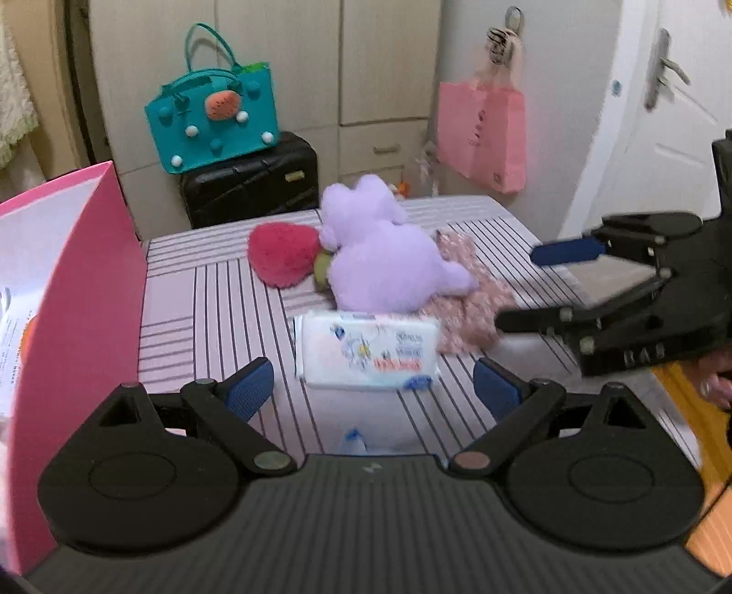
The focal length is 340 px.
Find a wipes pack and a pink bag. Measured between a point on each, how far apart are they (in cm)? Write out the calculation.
Wipes pack: pixel (341, 349), depth ~ 19.4 cm
Pink bag: pixel (481, 114), depth ~ 79.6 cm
Gap in the image plane ~ 57.7 cm
Depth gap = 79.6 - 19.4 = 60.2 cm
Total distance = sqrt(gap in the image plane**2 + depth gap**2) = sqrt(57.7**2 + 60.2**2) = 83.4 cm
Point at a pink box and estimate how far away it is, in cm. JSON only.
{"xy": [80, 242], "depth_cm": 14.0}
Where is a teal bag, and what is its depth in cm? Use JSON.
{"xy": [214, 114], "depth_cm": 62.0}
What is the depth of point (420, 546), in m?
0.039
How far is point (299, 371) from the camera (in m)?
0.201
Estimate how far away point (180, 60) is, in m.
0.645
